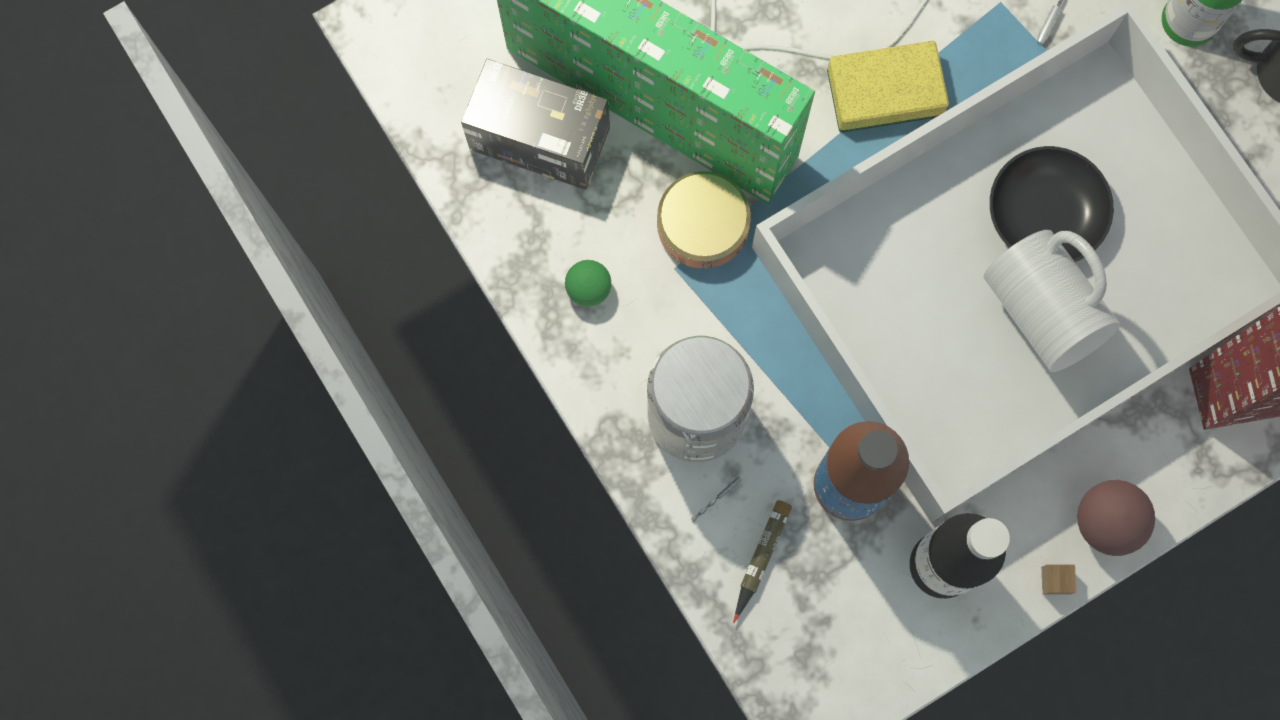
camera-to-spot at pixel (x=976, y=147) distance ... 1.71 meters.
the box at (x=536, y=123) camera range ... 1.63 meters.
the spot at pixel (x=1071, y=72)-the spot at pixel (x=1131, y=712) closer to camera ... The spot at pixel (x=1071, y=72).
